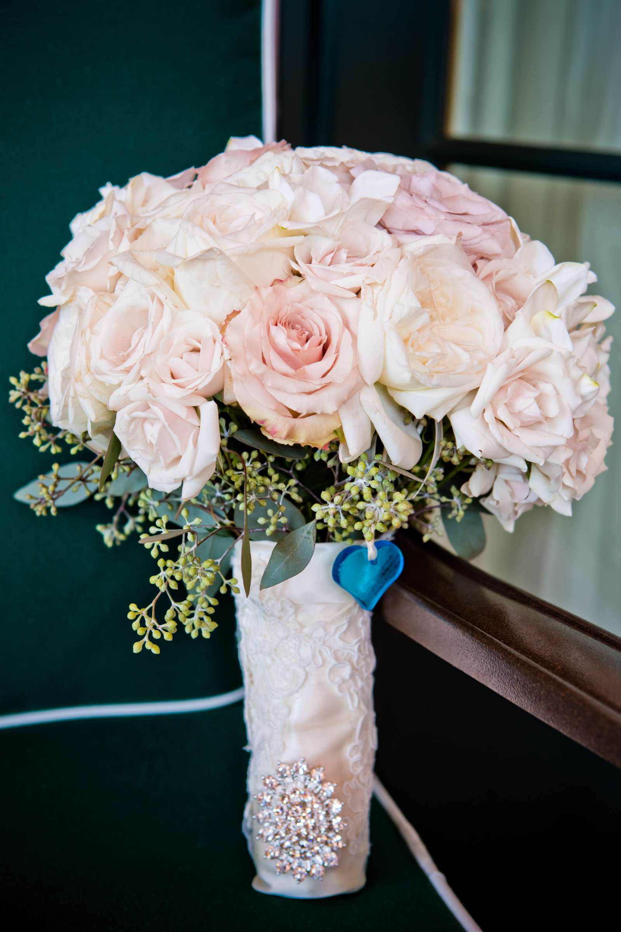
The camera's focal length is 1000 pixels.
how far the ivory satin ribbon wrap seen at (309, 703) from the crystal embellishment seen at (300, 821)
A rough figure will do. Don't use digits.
Two inches.

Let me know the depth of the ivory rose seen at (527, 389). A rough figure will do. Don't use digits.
Fifteen inches.

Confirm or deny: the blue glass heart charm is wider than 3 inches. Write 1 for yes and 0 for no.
0

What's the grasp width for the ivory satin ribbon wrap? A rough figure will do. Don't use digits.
Two inches.

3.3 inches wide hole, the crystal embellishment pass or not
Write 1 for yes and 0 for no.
1

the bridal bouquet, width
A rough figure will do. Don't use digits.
Nine inches.

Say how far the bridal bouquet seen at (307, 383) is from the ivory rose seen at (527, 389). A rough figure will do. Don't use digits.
Three inches.

